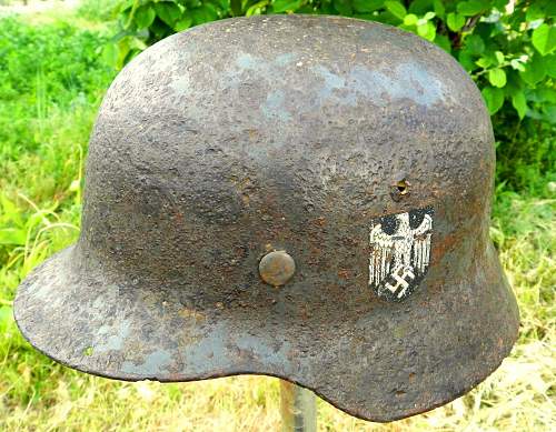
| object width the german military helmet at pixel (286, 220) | 8 in |
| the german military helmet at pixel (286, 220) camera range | 21 in |
